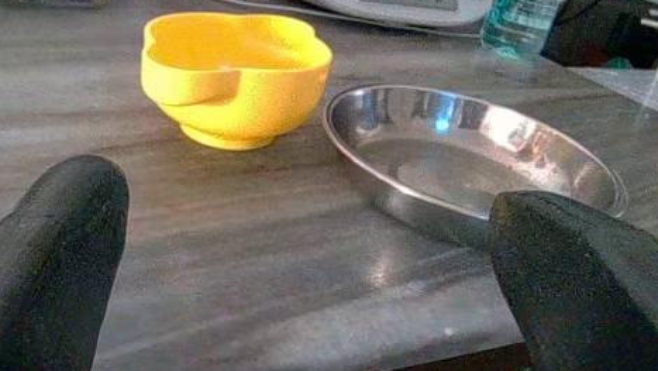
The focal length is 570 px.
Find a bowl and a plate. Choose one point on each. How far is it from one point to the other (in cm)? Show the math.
Bowl: pixel (231, 76), depth ≈ 27.7 cm
Plate: pixel (468, 158), depth ≈ 34.9 cm
Difference across the image ≈ 14.5 cm
Depth difference = 34.9 − 27.7 = 7.2 cm
Distance = √(difference across the image² + depth difference²) = √(14.5² + 7.2²) = 16.2 cm
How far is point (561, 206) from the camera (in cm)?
8.7
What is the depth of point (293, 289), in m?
0.234
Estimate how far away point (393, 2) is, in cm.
62.2
